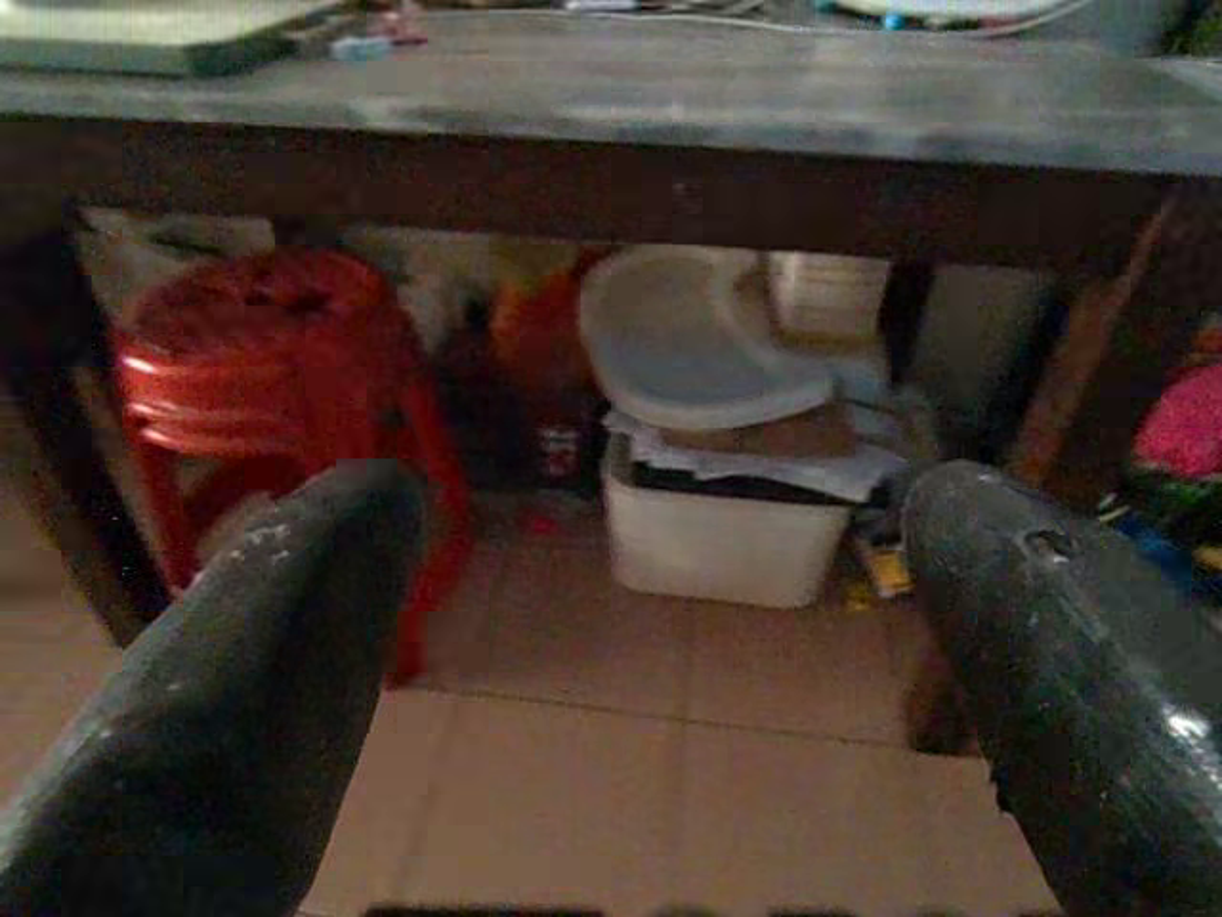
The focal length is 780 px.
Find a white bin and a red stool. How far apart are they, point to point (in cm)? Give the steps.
White bin: at (728, 549), depth ~ 96.1 cm
Red stool: at (273, 363), depth ~ 70.9 cm
Difference in the image plane ~ 49.0 cm
Depth difference = 96.1 - 70.9 = 25.2 cm
Total distance = sqrt(difference in the image plane**2 + depth difference**2) = sqrt(49.0**2 + 25.2**2) = 55.1 cm
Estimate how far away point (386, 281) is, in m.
0.849
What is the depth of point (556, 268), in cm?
108.7
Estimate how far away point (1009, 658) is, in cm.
7.4
